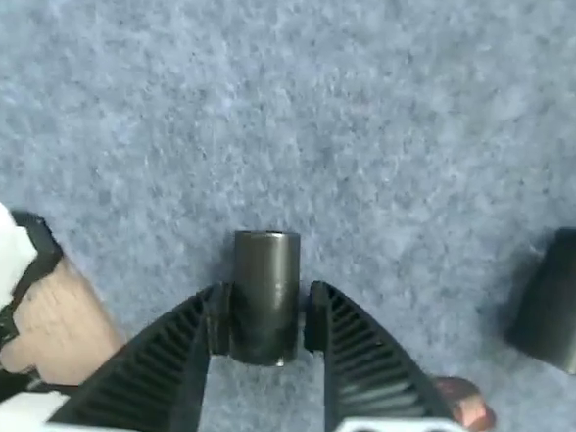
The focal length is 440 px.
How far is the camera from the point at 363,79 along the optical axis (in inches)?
5.30

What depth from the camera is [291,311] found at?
116 millimetres

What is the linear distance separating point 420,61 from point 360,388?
9.6cm

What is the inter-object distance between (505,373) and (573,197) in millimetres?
53

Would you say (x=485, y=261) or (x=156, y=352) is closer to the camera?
(x=156, y=352)

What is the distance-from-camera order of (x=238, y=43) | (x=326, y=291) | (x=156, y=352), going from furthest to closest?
1. (x=238, y=43)
2. (x=326, y=291)
3. (x=156, y=352)

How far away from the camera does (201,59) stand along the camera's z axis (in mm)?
138

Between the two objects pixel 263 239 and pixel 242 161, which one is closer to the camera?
pixel 263 239

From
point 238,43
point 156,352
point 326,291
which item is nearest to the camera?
point 156,352

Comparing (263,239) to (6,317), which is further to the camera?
(6,317)

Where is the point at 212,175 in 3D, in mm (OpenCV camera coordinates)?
(-23, -12, 136)

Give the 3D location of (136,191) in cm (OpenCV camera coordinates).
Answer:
(-4.7, -0.8, 13.7)

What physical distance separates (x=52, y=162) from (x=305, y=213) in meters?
0.082

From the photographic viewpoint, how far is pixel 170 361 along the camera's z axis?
0.093 metres

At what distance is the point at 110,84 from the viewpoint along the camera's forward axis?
139 millimetres

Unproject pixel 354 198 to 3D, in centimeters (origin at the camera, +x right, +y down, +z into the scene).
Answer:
(2.0, -0.5, 13.3)

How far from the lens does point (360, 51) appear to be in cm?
13.5

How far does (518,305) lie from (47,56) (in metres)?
0.161

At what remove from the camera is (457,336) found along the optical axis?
129 millimetres

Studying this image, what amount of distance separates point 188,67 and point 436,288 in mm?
100

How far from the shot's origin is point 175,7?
0.139 metres

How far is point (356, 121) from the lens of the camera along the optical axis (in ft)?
0.439

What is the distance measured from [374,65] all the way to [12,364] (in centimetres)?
14.8
